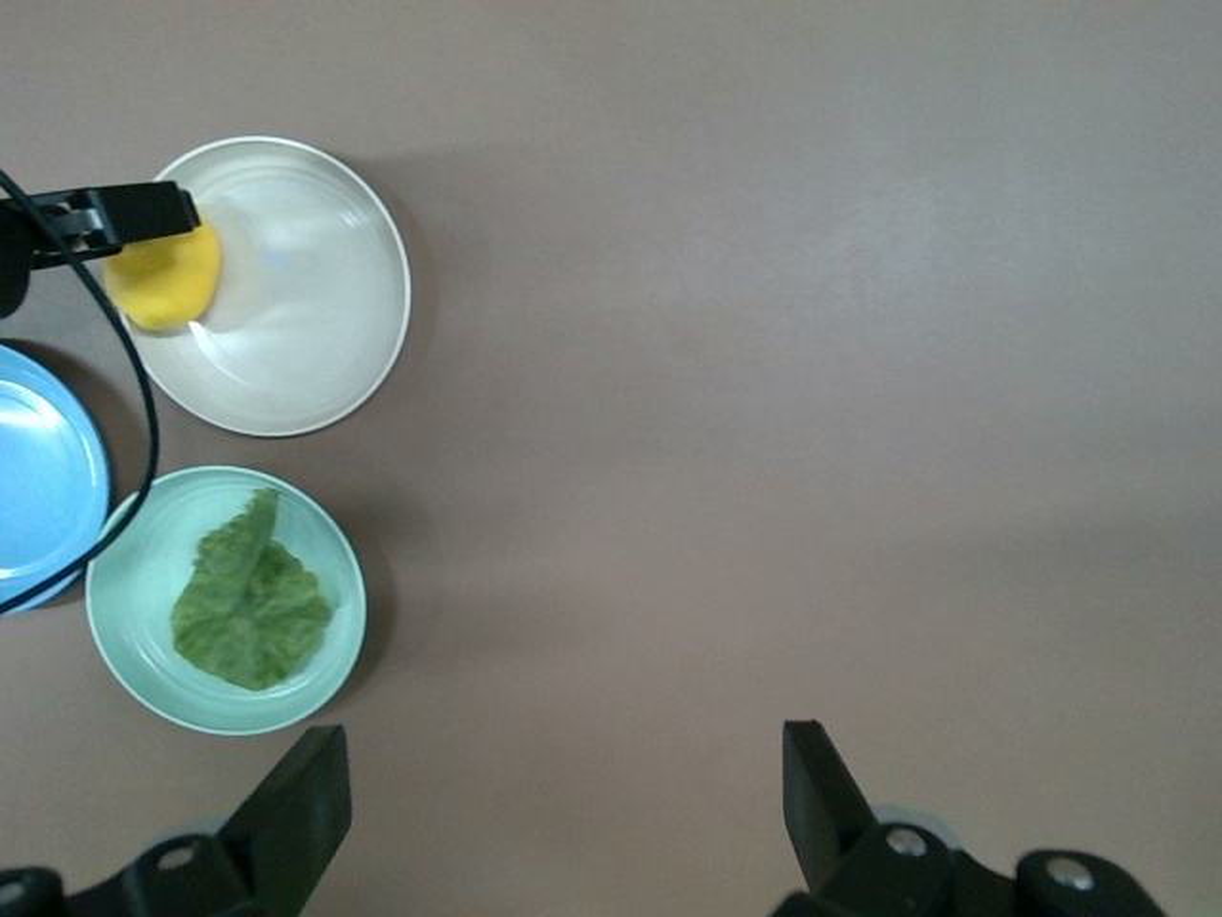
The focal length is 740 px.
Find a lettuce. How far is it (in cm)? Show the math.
Location: (252, 612)
Edges: (201, 541), (302, 661)
Span in the image = sqrt((302 - 201)**2 + (661 - 541)**2) = 157 px
Physical span ~ 11.1 cm
Depth = focal length * physical span / span in the image = 740 * 11.1 / 157 = 52.3 cm
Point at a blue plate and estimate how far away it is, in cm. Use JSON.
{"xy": [52, 457], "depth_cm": 51.4}
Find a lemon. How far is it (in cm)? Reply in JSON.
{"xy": [163, 281], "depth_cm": 44.8}
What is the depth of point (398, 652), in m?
0.548
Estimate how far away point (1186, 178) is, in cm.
51.0
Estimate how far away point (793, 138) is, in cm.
50.5
